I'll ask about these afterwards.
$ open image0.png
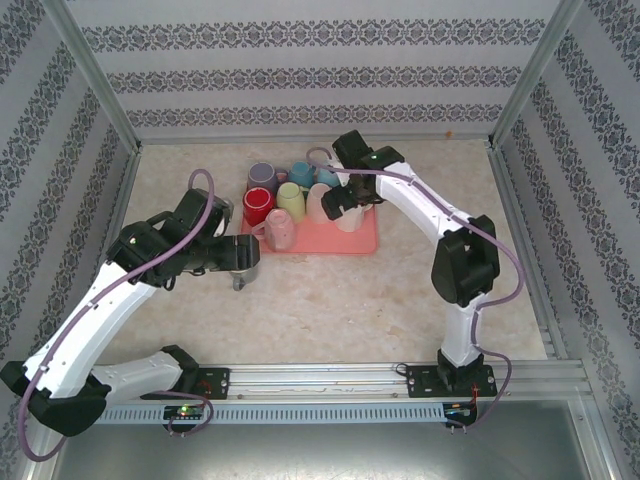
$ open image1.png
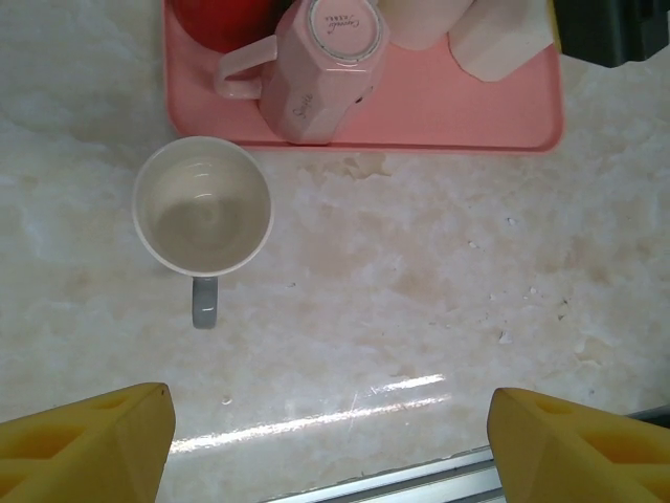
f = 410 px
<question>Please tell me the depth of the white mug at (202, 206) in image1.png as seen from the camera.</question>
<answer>32.7 cm</answer>
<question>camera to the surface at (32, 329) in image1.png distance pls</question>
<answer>30.1 cm</answer>
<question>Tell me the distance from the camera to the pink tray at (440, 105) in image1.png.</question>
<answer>39.1 cm</answer>
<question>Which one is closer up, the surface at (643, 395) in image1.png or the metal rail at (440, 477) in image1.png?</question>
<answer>the metal rail at (440, 477) in image1.png</answer>
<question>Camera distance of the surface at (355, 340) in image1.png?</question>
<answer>36.4 cm</answer>
